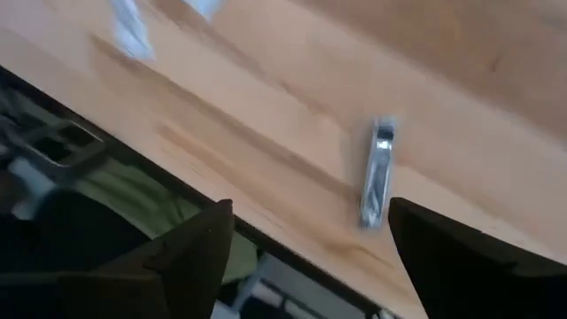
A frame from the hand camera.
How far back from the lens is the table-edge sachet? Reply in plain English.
The depth is 18.1 centimetres.

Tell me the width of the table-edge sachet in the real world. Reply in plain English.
About 1.6 centimetres, judging by the image.

